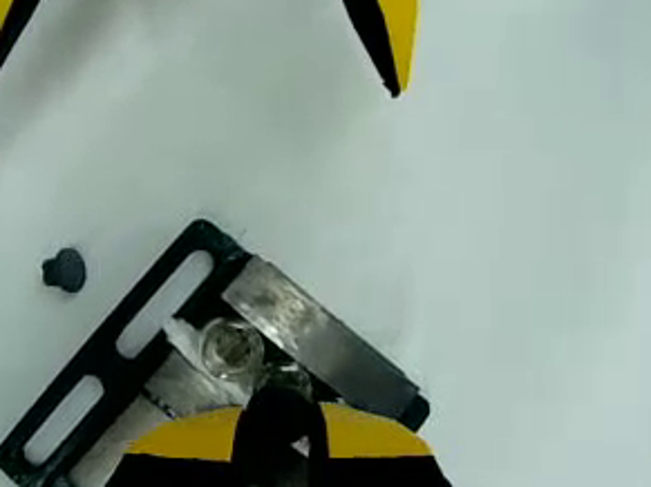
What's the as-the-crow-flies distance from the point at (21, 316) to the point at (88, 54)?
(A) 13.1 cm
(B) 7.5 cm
(A)
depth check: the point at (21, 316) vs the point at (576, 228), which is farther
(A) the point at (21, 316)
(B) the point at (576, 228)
(B)
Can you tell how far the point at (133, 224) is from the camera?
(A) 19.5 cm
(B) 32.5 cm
(A)
